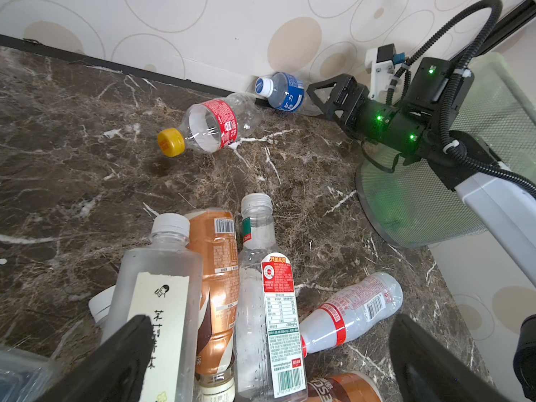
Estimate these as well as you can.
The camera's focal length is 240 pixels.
| camera depth of the blue-labelled bottle | 45.0 cm |
| side shift to align with the blue-labelled bottle | 3.3 cm to the right |
| measured depth of the yellow cap | 27.4 cm |
